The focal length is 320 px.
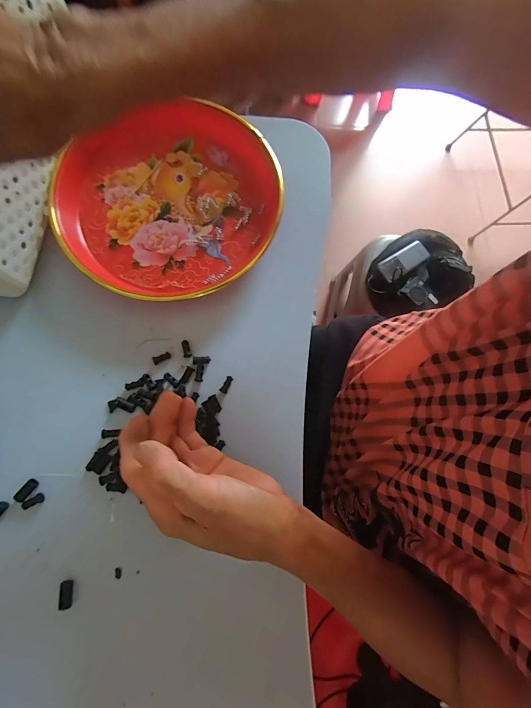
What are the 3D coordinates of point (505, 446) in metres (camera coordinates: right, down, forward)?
(0.137, 0.053, 0.181)

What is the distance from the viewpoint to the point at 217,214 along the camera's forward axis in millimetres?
332

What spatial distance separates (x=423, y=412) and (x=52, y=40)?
34.0cm

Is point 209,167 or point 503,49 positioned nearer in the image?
point 503,49

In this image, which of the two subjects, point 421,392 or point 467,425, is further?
point 421,392

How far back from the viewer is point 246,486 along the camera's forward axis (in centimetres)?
20.9

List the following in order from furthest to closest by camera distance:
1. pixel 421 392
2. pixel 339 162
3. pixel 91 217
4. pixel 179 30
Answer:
pixel 339 162 > pixel 91 217 > pixel 421 392 > pixel 179 30

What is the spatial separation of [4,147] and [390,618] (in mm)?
382

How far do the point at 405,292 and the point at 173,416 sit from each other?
0.64m

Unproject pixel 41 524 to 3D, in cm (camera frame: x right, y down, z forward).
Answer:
(-18.6, 14.1, 26.4)

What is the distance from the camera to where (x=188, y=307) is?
315 millimetres

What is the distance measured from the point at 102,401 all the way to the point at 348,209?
1.29 meters

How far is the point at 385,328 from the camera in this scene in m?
0.44

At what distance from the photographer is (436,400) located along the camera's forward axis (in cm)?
26.9

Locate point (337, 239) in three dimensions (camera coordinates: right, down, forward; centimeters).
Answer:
(32.2, -51.1, 141.4)

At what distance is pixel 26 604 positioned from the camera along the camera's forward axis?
0.801ft

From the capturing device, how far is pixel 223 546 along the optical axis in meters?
0.20

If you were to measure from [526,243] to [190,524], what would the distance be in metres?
1.43

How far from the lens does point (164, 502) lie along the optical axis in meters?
0.20

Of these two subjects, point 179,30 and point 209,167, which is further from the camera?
point 209,167

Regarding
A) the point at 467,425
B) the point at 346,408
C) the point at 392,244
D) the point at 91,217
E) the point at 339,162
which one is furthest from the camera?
the point at 339,162

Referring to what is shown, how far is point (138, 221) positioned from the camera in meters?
0.33

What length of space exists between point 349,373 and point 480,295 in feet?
0.73
